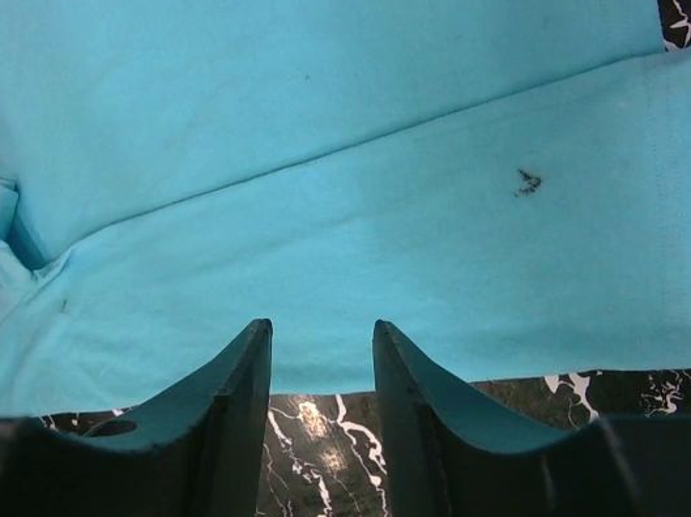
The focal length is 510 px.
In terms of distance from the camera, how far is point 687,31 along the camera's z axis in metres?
0.196

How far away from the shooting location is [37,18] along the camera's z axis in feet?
0.994

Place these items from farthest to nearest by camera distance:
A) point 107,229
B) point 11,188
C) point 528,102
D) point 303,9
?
point 11,188 > point 107,229 > point 303,9 > point 528,102

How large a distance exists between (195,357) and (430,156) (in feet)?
0.644

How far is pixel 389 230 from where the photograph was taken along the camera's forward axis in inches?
10.11

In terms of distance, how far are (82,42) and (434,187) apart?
0.224 meters

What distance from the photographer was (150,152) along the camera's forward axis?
0.975 ft

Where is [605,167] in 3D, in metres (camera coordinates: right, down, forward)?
(0.108, -0.038, 0.216)

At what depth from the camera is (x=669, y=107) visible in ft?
0.666

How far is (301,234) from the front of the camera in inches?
10.81

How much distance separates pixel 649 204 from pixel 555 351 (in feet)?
0.255

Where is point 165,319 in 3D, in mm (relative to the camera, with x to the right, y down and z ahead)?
(-117, 39, 327)

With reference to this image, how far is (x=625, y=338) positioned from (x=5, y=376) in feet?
1.466

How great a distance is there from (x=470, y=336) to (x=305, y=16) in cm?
17.5

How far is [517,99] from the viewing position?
22.1 centimetres

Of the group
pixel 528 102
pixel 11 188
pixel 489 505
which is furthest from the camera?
pixel 11 188

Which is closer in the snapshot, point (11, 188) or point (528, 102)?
point (528, 102)

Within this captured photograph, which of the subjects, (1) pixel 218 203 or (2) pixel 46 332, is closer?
(1) pixel 218 203

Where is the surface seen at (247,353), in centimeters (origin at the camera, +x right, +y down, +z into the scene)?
(-2.2, 2.1, 11.4)

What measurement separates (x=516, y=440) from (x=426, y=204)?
0.619ft

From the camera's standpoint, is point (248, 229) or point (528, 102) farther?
point (248, 229)

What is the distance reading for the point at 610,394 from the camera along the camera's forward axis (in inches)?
9.57

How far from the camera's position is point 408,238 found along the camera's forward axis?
255 millimetres
